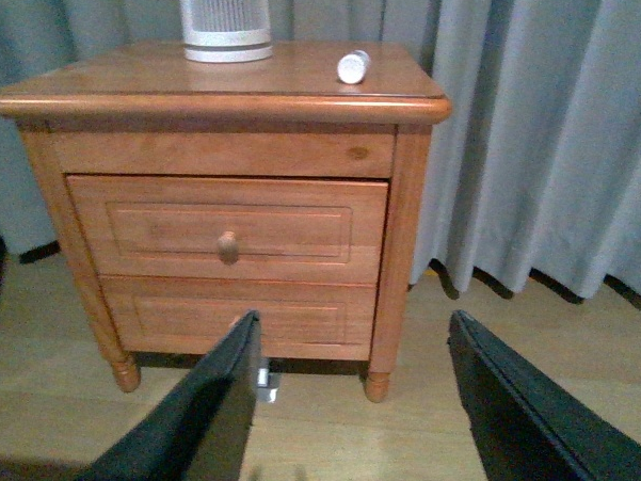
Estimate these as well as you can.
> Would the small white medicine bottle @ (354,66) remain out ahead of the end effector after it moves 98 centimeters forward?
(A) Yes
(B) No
B
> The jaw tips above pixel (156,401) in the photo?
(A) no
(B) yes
B
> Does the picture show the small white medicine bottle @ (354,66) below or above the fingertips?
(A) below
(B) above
B
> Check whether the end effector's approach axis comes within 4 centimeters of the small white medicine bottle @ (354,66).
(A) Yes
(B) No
A
